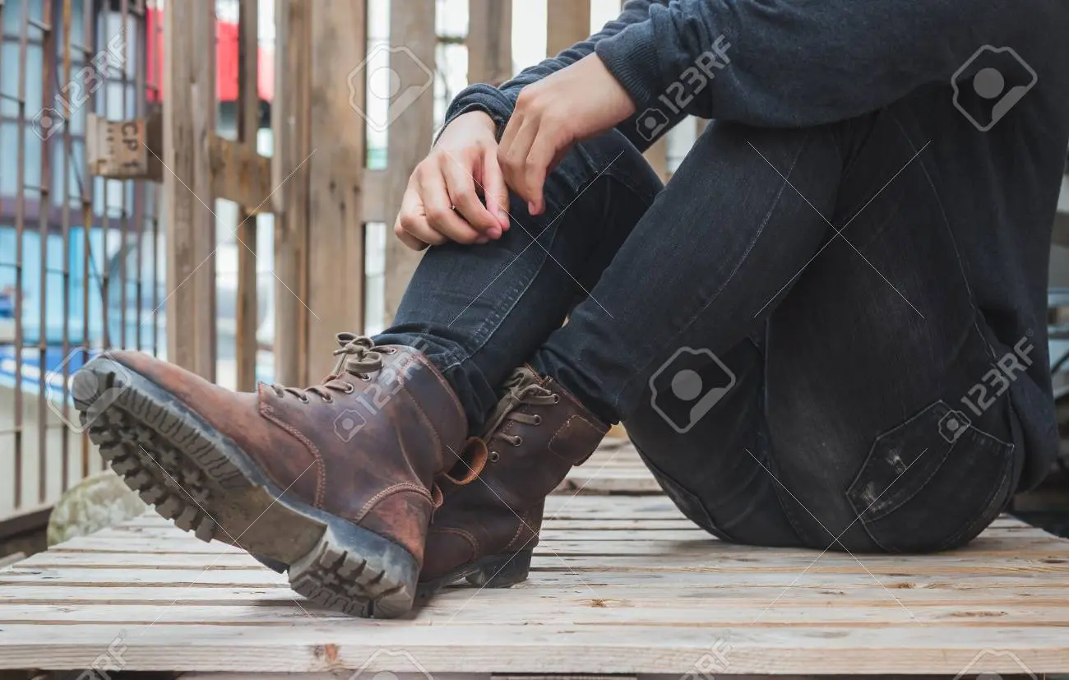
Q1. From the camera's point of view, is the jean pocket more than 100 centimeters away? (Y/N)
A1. Y.

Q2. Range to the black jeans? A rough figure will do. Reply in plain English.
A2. The black jeans is at a depth of 128 centimeters.

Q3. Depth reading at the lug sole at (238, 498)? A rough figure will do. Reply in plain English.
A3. The lug sole at (238, 498) has a depth from the camera of 110 centimeters.

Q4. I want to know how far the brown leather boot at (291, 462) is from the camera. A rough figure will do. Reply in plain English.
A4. The range from the camera to the brown leather boot at (291, 462) is 113 centimeters.

